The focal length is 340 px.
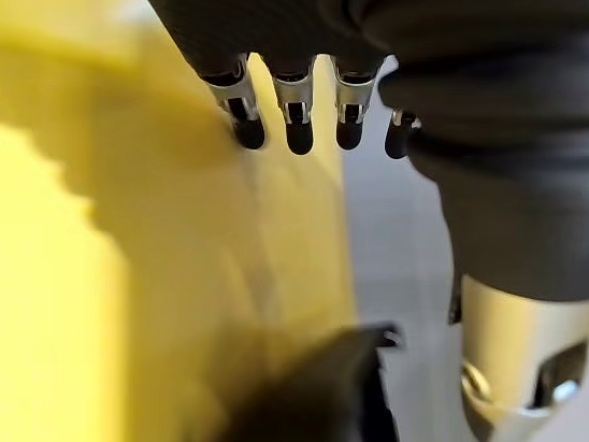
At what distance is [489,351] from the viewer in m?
0.067

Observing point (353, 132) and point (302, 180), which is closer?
point (353, 132)

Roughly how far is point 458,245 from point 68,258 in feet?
0.303

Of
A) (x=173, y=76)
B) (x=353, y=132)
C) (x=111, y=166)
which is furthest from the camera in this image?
(x=353, y=132)

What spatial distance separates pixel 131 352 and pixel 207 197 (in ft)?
0.201

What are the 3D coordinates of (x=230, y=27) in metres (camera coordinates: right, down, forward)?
(-0.015, -0.046, 0.082)

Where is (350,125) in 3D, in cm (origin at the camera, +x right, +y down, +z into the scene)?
(2.8, -4.6, 16.3)

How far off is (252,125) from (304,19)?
76 millimetres

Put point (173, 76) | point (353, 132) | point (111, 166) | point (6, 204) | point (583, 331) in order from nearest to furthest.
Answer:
point (583, 331)
point (6, 204)
point (111, 166)
point (173, 76)
point (353, 132)

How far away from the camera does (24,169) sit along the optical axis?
3.29 inches

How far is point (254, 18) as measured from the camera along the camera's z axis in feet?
0.252

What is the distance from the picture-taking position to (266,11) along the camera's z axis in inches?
2.91

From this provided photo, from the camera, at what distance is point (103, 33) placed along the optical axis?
10.7 centimetres

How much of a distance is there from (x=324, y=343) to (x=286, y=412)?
7.2 centimetres

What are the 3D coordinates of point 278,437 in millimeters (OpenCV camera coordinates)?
(-5, 75, 116)

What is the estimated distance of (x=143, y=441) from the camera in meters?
0.097

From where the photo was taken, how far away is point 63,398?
0.083 metres

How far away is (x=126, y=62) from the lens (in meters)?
0.113

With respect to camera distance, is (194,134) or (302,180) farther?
(302,180)

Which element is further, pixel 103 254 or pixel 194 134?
pixel 194 134

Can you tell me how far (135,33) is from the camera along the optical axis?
0.384ft

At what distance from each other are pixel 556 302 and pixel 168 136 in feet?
0.397

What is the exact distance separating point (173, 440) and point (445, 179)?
0.109 metres
